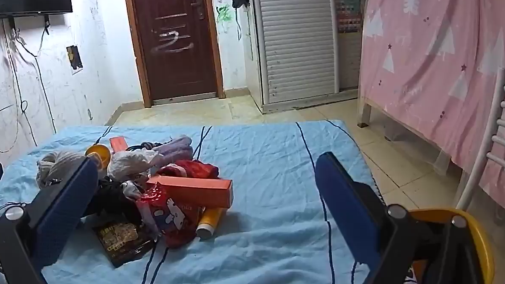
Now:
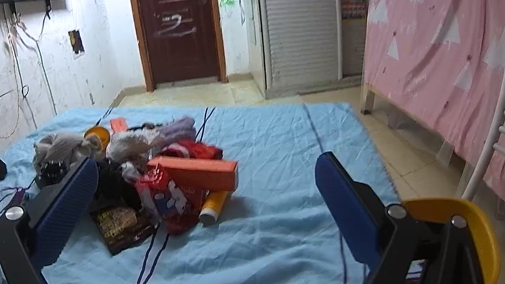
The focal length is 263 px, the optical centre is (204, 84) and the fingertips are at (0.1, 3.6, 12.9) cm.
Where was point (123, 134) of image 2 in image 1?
[124, 153]
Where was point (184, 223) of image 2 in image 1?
[182, 237]
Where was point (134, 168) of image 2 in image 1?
[134, 186]
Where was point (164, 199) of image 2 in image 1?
[163, 215]
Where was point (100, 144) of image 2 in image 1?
[101, 163]
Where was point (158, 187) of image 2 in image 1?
[157, 204]
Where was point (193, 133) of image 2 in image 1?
[190, 152]
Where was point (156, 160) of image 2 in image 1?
[155, 178]
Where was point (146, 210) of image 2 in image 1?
[146, 226]
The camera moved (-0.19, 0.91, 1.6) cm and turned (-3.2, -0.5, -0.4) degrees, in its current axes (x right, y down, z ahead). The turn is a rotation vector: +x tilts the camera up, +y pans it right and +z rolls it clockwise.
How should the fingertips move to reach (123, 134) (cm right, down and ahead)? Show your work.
Same point in image 1: (124, 153)
Lens distortion: small
Corrected for the turn = (124, 153) rotated by (3.2, 0.5, 0.4) degrees = (127, 137)
Disparity in x = 127 − 123 = 4 px, too small to triangulate
Depth by eye ≈ 29.4 cm
Right of the camera ≈ -9.4 cm
Down from the camera ≈ 5.9 cm
From the fingertips = (right, down, depth) − fingertips = (-9.4, 5.9, 29.4) − (0.1, 3.6, 12.9) = (-9.5, 2.3, 16.5) cm
If I closed now, would that point be between the fingertips? no
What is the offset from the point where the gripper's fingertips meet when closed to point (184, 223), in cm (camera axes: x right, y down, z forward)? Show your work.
Same point in image 1: (182, 237)
Lens distortion: too large to triangulate
Depth by eye ≈ 20.9 cm
Right of the camera ≈ -1.7 cm
Down from the camera ≈ 12.4 cm
From the fingertips = (right, down, depth) − fingertips = (-1.7, 12.4, 20.9) − (0.1, 3.6, 12.9) = (-1.8, 8.8, 8.0) cm
If I closed now, would that point be between the fingertips? no
